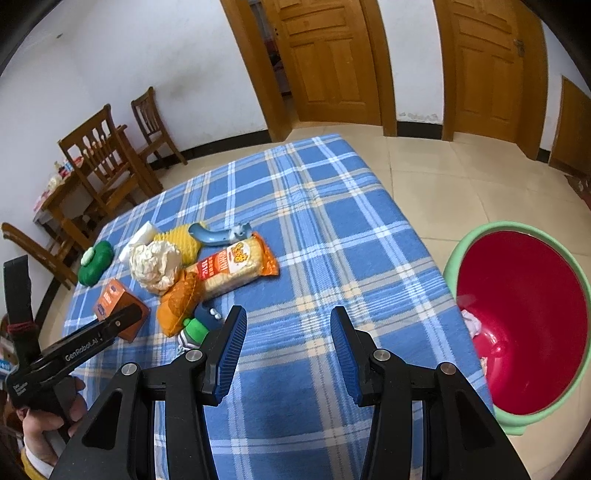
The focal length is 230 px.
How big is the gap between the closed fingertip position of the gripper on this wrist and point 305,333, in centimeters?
4.0

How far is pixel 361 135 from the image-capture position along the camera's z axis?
146.2 centimetres

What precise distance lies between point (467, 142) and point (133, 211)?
77.29 inches

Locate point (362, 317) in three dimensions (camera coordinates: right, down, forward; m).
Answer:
(0.052, 0.047, 0.156)

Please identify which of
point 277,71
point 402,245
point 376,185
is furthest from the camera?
point 277,71

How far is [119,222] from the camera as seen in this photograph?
394 mm

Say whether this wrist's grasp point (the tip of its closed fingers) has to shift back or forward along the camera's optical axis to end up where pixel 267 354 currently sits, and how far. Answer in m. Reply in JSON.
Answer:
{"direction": "forward", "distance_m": 0.028}

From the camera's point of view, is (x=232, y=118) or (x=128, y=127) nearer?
(x=232, y=118)

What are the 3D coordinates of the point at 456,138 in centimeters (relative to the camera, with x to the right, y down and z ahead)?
(125.0, -86.2, 121.3)

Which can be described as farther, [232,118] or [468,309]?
[232,118]

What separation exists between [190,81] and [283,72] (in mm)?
880

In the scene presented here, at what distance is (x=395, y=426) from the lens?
4.4 centimetres

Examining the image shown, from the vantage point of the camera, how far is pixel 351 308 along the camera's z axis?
0.534 feet

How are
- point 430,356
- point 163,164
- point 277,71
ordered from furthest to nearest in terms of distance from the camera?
point 163,164 → point 277,71 → point 430,356

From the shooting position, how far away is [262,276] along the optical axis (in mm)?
203

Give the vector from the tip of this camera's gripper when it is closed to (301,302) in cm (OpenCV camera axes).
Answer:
(0.8, 0.2, 4.8)

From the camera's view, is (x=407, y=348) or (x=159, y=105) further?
(x=159, y=105)

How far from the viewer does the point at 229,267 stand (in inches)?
7.58

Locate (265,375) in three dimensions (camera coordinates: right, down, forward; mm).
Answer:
(-18, 88, 147)

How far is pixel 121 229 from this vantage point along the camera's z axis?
368 millimetres

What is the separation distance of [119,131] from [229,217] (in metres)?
1.521

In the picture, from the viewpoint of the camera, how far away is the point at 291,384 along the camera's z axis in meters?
0.139

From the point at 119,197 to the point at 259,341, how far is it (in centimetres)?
145.1

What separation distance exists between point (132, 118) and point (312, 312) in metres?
2.678

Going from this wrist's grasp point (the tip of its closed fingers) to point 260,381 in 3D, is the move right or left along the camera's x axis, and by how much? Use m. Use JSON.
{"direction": "left", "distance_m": 0.022}

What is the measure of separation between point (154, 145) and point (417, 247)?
2166 millimetres

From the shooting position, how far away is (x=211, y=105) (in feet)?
5.016
